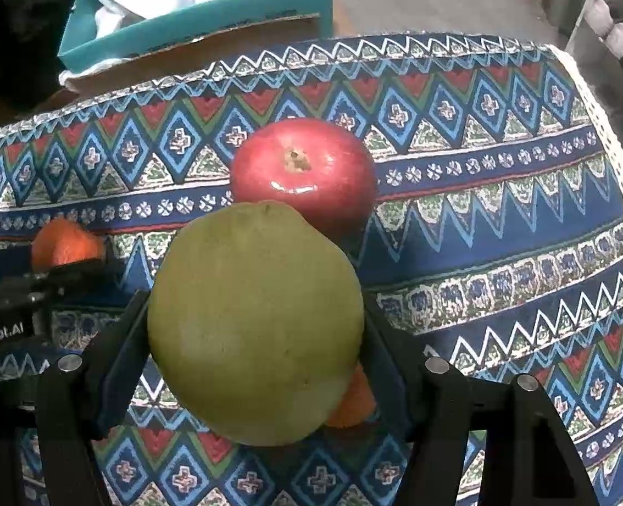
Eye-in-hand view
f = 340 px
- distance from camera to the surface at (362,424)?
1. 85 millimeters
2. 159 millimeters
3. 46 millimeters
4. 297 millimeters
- 2
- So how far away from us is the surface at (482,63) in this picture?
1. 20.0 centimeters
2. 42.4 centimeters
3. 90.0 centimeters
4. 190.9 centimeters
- 1
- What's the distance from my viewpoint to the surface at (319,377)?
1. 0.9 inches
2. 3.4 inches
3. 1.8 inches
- 2
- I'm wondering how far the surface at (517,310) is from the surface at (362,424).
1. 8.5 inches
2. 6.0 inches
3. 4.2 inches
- 3
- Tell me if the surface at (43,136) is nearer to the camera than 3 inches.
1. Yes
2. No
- 2
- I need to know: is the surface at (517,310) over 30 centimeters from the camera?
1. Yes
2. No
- 2
